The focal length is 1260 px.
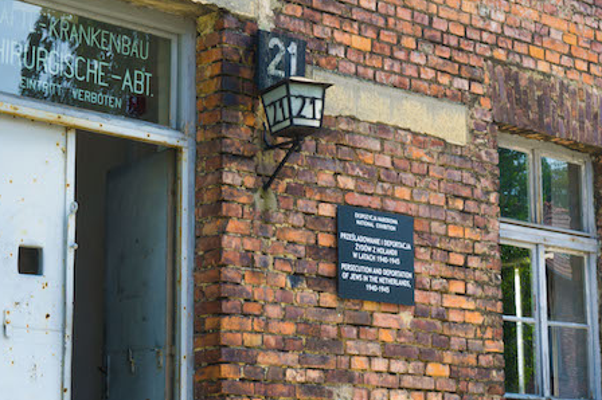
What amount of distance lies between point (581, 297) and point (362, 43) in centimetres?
236

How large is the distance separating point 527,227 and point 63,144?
3136 millimetres

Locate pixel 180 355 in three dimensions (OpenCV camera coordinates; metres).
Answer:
(-0.59, 0.77, 6.25)

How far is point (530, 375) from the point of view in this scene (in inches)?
301

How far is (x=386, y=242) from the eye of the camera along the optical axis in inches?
268

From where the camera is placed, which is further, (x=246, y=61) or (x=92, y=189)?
(x=92, y=189)

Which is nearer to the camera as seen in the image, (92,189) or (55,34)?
(55,34)

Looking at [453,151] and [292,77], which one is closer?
[292,77]

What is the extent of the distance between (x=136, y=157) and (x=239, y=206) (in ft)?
3.34

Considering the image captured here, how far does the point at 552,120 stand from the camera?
7.82 m

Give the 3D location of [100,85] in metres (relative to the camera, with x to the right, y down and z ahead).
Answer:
(-1.00, -0.57, 6.26)

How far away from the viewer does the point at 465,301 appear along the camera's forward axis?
23.5ft

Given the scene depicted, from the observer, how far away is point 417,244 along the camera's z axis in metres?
6.97

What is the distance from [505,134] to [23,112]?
3.22 meters

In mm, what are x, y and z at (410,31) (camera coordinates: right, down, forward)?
(631, -971, 7222)

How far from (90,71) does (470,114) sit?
2.37 m

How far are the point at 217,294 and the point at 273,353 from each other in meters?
0.41

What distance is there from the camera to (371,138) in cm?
689

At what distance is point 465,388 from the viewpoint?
703 centimetres

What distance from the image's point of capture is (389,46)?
710cm

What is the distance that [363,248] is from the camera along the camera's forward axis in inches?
264
